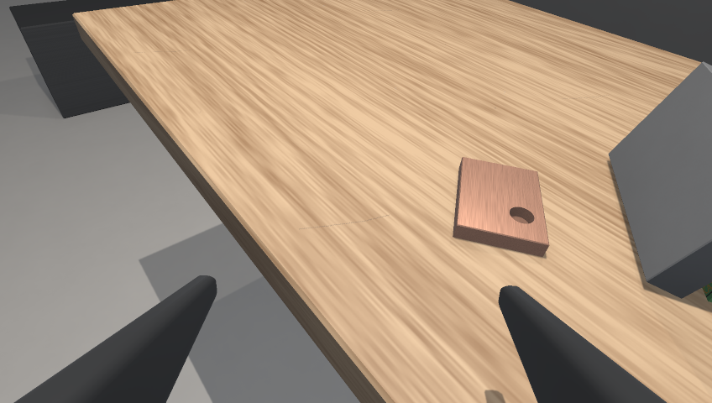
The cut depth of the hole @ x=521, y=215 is 0.007 metres.
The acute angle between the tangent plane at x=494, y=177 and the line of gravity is 90°.
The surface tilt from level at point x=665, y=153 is 75°.
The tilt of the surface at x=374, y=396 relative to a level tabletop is 90°.
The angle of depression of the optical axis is 42°.
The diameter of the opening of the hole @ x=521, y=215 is 0.014 metres.
